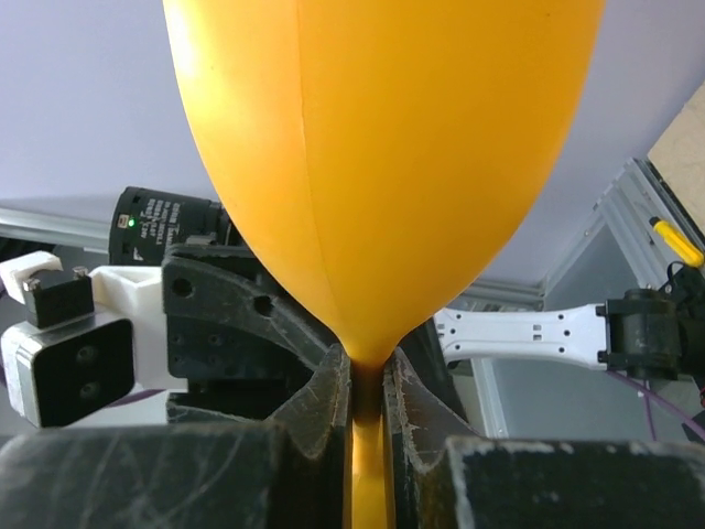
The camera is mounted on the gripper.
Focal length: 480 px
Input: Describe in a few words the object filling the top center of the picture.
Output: smooth yellow-orange tapered object
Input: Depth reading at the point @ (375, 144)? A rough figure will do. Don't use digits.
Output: Seven centimetres.
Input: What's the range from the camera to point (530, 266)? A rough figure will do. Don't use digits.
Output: Eighty-five centimetres.
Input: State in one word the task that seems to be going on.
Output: grasping
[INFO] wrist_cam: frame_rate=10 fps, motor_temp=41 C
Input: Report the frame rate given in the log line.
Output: The frame rate is 10 fps.
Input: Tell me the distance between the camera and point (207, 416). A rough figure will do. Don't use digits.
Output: Twenty centimetres.
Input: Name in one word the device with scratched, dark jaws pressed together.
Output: gripper
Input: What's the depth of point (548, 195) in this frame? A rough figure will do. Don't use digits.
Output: Seventy-three centimetres.
